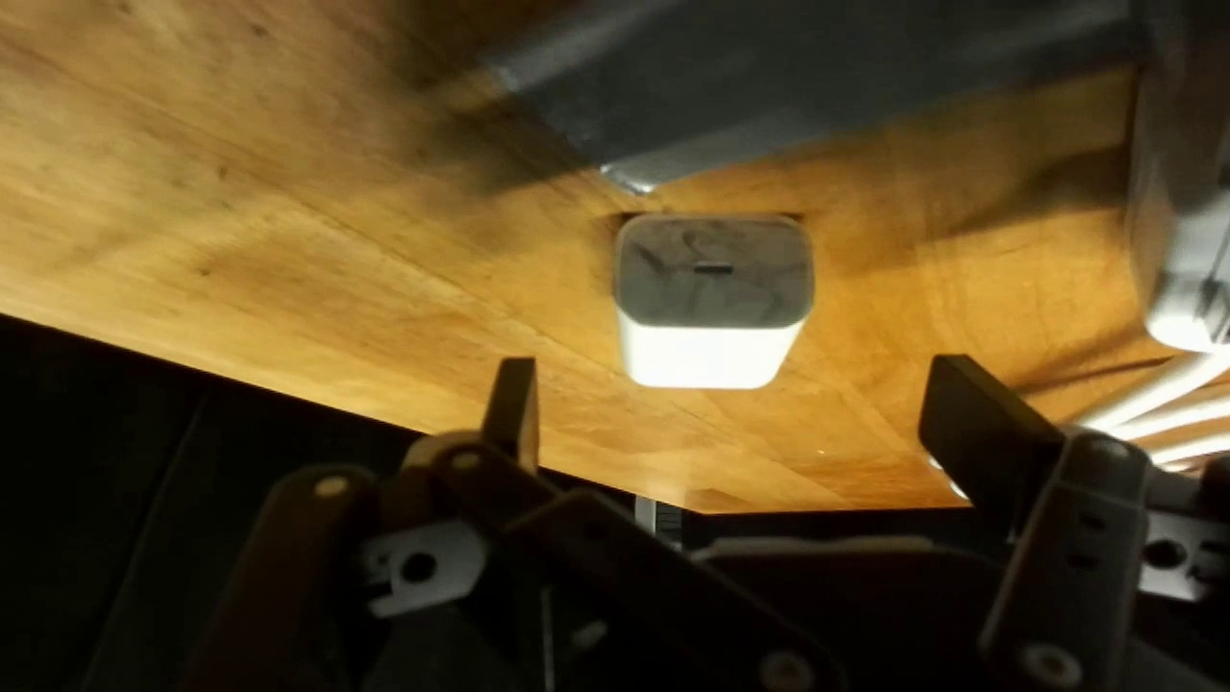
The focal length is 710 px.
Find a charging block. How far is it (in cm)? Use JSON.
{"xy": [714, 303], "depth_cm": 14.5}
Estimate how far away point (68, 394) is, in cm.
26.4
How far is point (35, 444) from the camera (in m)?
0.259
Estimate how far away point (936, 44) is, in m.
0.106
